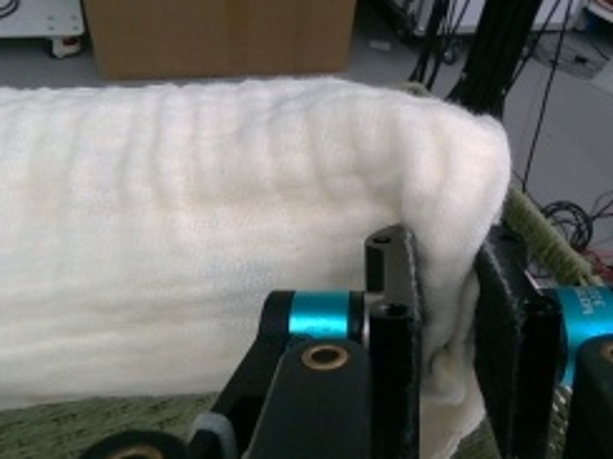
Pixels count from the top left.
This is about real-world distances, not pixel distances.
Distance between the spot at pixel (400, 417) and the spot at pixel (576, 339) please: 0.028m.
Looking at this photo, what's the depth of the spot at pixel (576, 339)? 0.072m.
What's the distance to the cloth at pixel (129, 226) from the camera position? 0.135m.
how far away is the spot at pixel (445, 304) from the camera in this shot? 0.106m.
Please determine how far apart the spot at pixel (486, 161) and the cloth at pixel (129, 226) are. 0.084m.
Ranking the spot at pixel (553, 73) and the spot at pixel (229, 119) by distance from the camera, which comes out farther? The spot at pixel (553, 73).
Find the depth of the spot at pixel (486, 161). 0.116m.
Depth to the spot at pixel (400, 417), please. 0.079m.
